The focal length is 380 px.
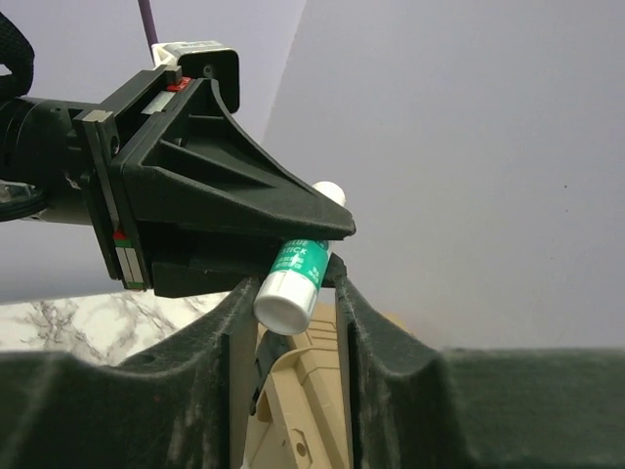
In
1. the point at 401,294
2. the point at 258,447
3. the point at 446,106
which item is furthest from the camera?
the point at 401,294

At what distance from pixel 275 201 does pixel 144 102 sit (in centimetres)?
7.7

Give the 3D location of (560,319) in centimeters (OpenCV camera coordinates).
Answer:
(31.4, 10.5, 48.6)

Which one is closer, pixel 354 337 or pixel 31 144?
pixel 354 337

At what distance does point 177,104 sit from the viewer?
0.171 metres

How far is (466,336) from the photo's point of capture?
56.4 centimetres

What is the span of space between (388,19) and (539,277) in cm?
47.5

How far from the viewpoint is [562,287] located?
1.586 feet

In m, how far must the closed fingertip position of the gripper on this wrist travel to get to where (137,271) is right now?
0.067

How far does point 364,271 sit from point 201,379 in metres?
0.619

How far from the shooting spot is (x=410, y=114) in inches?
24.37

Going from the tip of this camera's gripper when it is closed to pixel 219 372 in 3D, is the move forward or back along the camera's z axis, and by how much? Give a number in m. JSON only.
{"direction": "back", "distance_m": 0.065}

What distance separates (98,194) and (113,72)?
57.3 centimetres

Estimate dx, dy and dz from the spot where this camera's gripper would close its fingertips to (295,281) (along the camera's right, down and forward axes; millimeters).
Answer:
(-1, -5, -23)

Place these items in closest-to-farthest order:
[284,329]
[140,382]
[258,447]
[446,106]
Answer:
1. [140,382]
2. [284,329]
3. [258,447]
4. [446,106]

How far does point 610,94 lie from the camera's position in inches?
17.61

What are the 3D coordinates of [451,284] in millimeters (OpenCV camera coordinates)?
(206, 72, 578)

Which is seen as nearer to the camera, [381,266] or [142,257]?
[142,257]

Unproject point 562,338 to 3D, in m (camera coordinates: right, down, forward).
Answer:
(0.315, 0.129, 0.484)

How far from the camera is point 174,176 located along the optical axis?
0.426ft

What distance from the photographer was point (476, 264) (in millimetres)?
554

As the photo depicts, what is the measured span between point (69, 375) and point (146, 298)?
78.6 centimetres

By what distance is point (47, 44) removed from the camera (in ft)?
1.719

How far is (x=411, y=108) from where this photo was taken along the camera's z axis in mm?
617

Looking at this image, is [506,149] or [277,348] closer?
[277,348]

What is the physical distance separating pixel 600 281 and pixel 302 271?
481mm

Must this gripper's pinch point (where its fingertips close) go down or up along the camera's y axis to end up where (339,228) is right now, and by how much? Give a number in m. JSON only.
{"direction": "up", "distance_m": 0.023}
